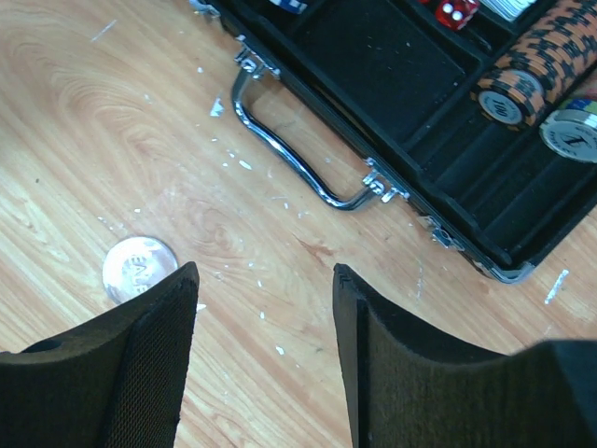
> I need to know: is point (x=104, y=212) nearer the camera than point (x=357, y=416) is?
No.
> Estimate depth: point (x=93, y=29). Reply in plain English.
I'd say 0.263 metres.
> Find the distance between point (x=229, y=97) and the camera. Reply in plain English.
Depth: 0.265 metres.
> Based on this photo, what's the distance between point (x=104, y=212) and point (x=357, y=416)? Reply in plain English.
That's roughly 0.226 metres.
